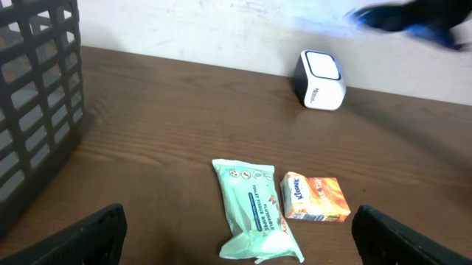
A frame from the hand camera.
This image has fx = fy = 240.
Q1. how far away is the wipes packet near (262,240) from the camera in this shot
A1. Approximately 9.1 inches

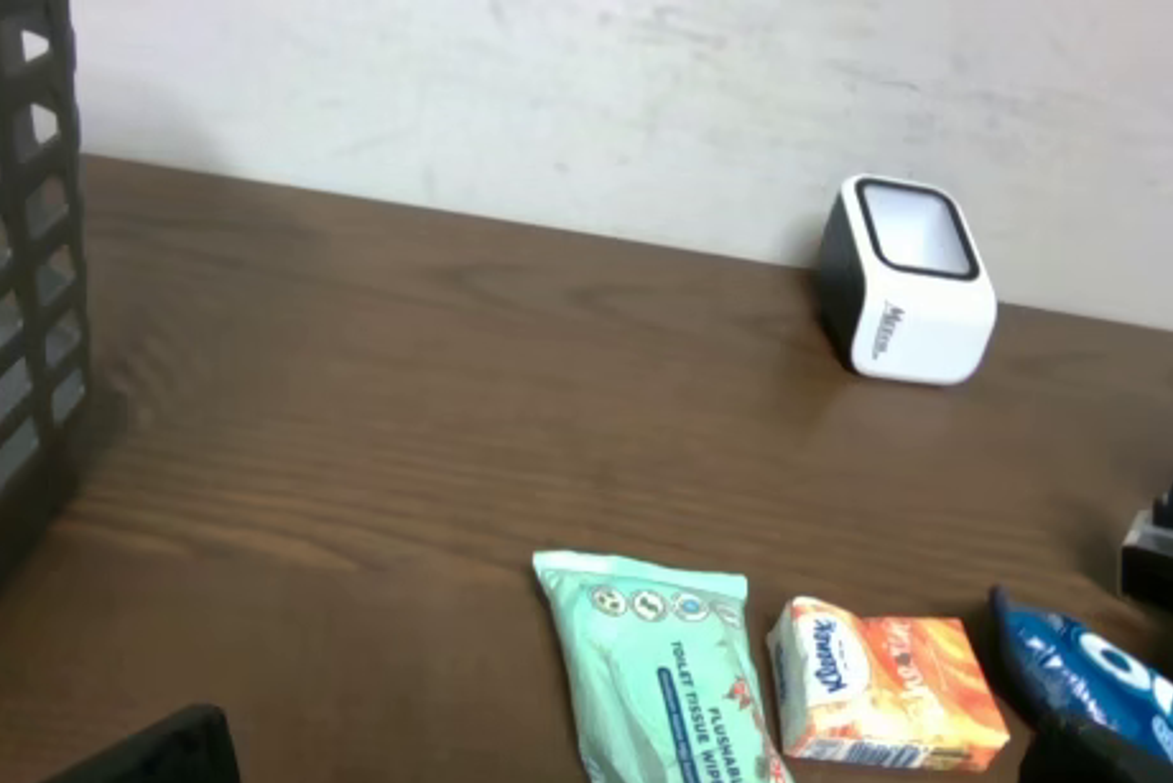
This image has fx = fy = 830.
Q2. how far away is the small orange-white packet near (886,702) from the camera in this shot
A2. Approximately 10.9 inches

